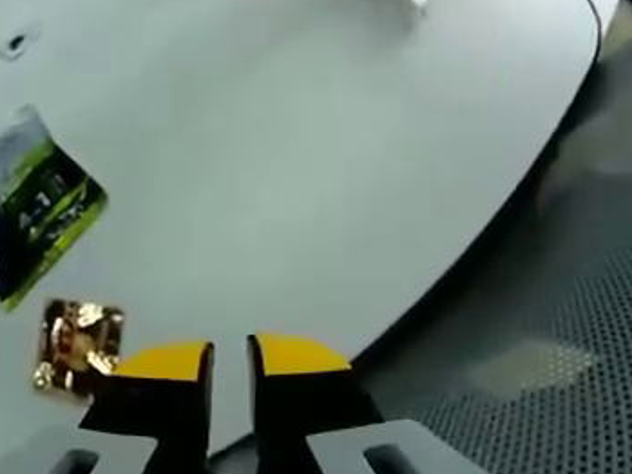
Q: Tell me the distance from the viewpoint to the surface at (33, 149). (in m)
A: 0.240 metres
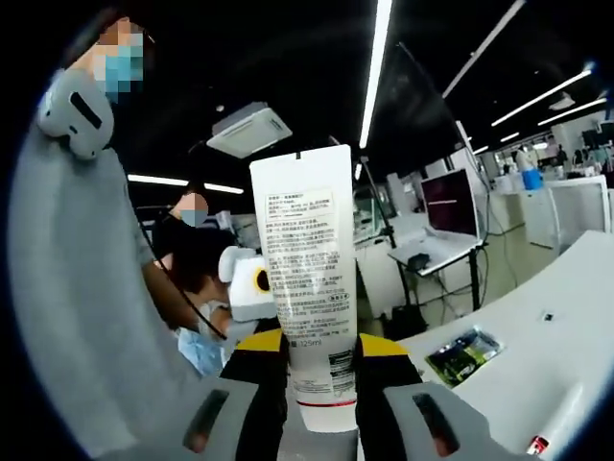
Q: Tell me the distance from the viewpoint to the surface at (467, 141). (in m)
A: 3.292 metres
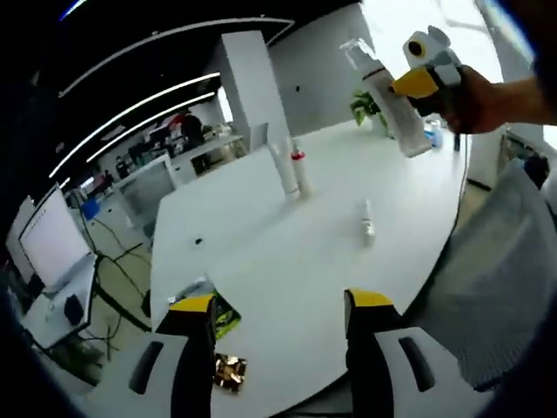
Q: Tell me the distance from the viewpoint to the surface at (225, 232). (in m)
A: 0.494 metres
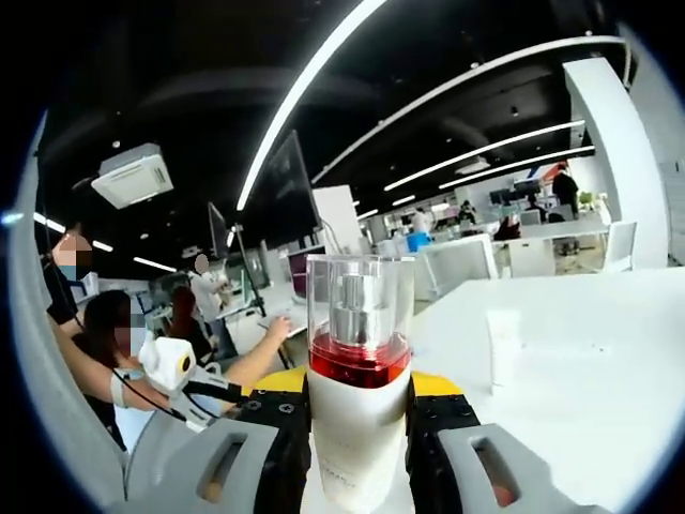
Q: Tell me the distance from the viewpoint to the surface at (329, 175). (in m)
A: 4.583 metres
